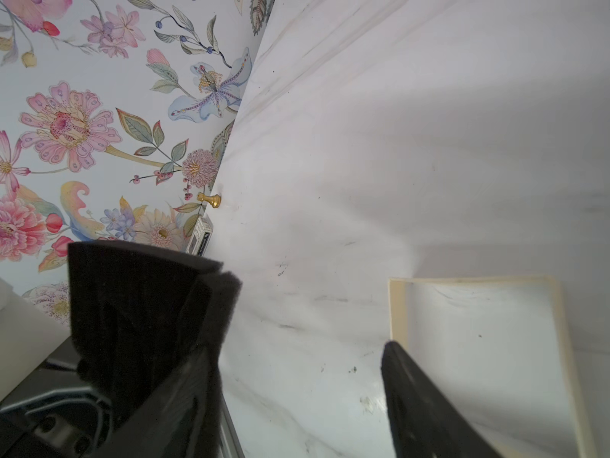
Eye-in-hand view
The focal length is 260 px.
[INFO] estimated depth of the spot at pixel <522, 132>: 17 centimetres
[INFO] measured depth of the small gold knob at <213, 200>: 54 centimetres
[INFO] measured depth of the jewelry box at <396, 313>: 21 centimetres
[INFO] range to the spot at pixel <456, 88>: 21 centimetres
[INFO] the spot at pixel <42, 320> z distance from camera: 15 centimetres
